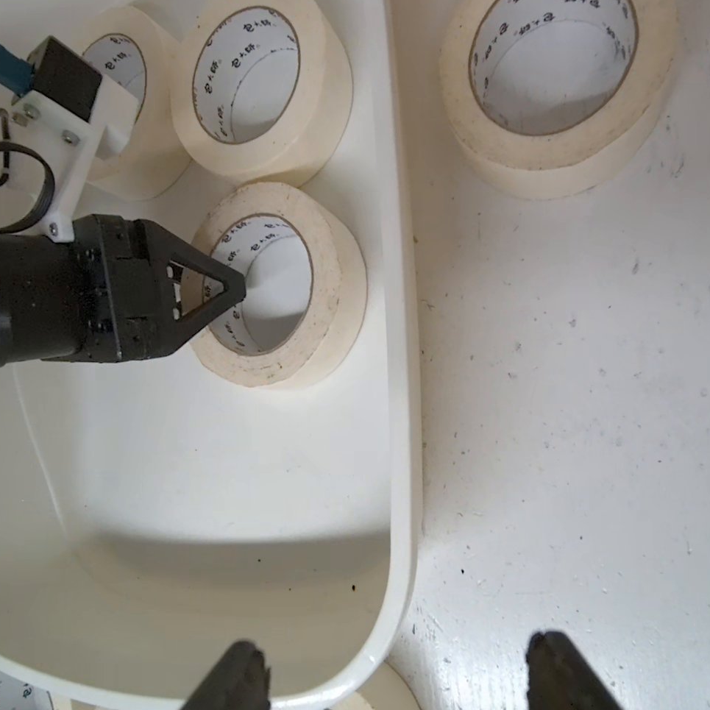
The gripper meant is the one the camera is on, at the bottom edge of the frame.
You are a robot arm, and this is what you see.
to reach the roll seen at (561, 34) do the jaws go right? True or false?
True
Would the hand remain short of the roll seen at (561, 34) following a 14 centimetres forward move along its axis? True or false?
True
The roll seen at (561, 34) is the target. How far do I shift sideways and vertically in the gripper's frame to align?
Right by 9.8 centimetres; up by 13.1 centimetres
